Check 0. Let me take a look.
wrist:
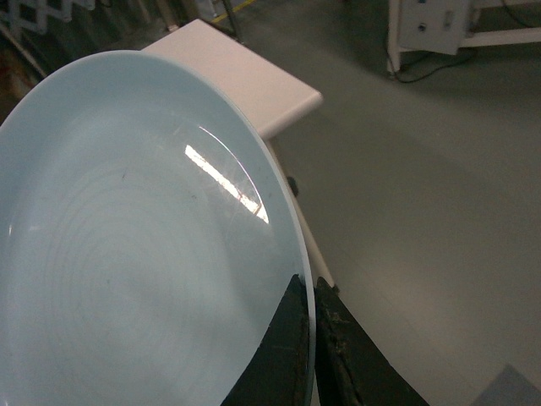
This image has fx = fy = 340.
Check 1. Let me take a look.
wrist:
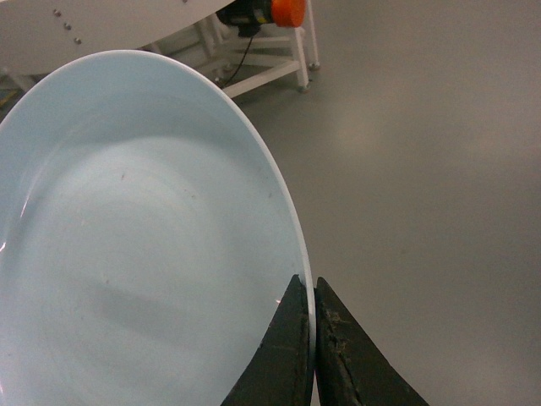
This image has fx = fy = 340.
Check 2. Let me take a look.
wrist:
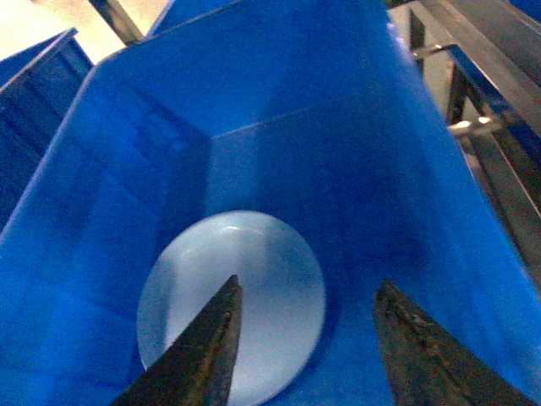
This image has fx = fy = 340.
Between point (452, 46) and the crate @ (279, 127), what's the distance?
12.6 inches.
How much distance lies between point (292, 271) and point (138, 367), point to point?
7.8 inches.
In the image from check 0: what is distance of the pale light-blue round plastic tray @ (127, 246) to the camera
5.4 inches.
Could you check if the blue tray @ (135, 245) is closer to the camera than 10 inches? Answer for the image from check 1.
Yes.
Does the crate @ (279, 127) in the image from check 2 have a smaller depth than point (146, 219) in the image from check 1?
No.
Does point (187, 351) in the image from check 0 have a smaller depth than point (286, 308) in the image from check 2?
Yes.
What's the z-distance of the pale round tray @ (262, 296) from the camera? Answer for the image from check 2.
13.4 inches.
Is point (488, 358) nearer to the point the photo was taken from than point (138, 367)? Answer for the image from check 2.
Yes.
